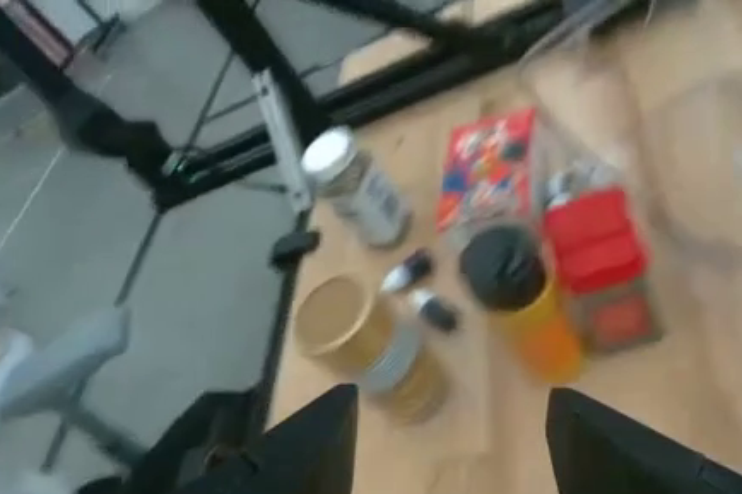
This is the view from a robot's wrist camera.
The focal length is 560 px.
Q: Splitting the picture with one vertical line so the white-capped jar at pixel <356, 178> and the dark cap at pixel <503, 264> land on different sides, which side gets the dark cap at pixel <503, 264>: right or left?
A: Right
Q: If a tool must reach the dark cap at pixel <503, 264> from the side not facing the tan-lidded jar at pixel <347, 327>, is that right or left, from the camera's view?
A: Right
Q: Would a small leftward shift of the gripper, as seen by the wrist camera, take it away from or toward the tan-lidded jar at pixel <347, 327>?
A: Toward
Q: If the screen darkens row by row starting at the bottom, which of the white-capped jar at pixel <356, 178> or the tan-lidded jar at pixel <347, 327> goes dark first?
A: The tan-lidded jar
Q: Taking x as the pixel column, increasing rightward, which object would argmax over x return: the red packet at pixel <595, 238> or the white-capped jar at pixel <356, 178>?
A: The red packet
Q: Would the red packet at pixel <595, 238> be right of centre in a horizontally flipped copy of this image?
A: No
